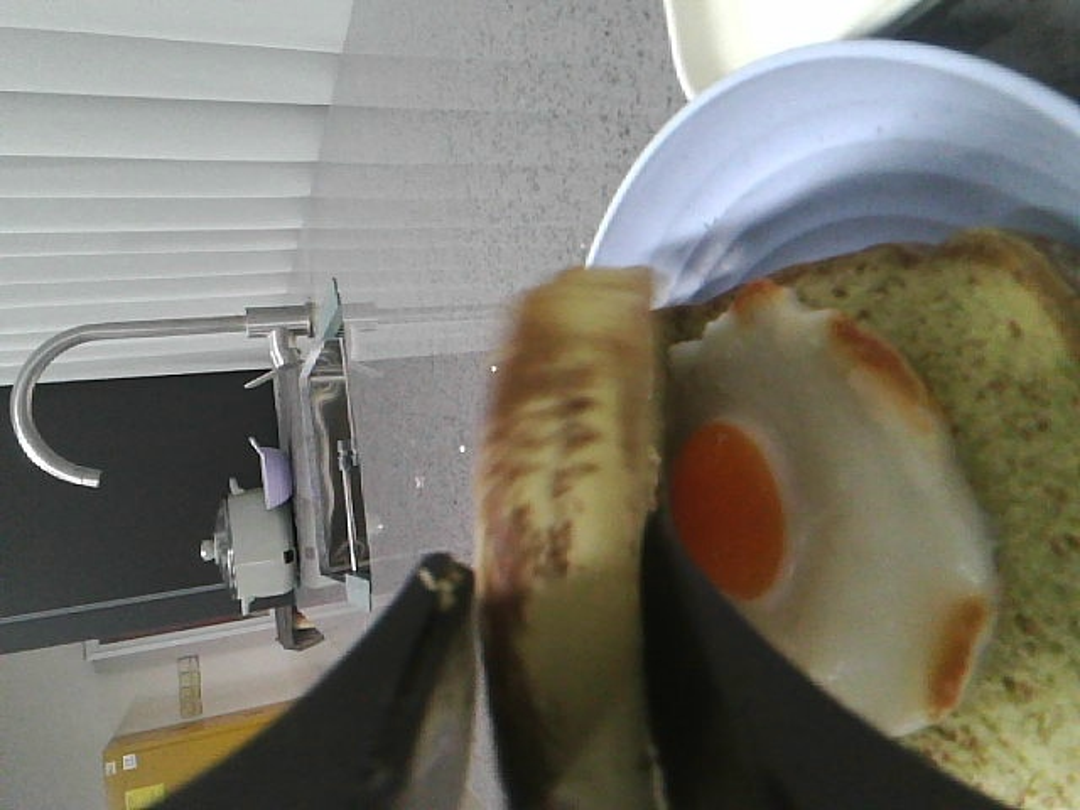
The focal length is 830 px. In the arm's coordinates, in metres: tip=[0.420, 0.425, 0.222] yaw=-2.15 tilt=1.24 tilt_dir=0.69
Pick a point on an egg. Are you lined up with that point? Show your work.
Egg: pixel (809, 505)
Spot straight below the gripper: (897, 565)
Offset right in the picture ≈ -0.020 m
Offset up in the picture ≈ 0.006 m
Picture right, in the arm's axes = (cos(yaw), sin(yaw)) = (cos(-2.15), sin(-2.15)) = (-0.547, -0.837)
Picture up, in the arm's axes = (-sin(yaw), cos(yaw)) = (0.837, -0.547)
Move = offset right · picture right + offset up · picture up = -0.020 · (-0.547, -0.837) + 0.006 · (0.837, -0.547) = (0.016, 0.013) m
Goal = tip + move = (0.420, 0.425) + (0.016, 0.013) = (0.436, 0.438) m
Length of the move = √(0.016² + 0.013²) = 0.021 m
Lined up (within 0.02 m)? 0.021 ≥ 0.02, so no
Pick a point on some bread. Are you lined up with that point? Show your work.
Bread: pixel (567, 491)
Spot straight below the gripper: (897, 565)
Offset right in the picture ≈ 0.009 m (as if seen from straight overhead; perspective puts the point's pixel left of the landing spot)
Offset up in the picture ≈ 0.019 m
Picture right, in the arm's axes = (cos(yaw), sin(yaw)) = (cos(-2.15), sin(-2.15)) = (-0.547, -0.837)
Picture up, in the arm's axes = (-sin(yaw), cos(yaw)) = (0.837, -0.547)
Move = offset right · picture right + offset up · picture up = 0.009 · (-0.547, -0.837) + 0.019 · (0.837, -0.547) = (0.011, -0.018) m
Goal = tip + move = (0.420, 0.425) + (0.011, -0.018) = (0.431, 0.407) m
Length of the move = √(0.011² + (-0.018)²) = 0.021 m
Lined up (within 0.02 m)? 0.021 ≥ 0.02, so no
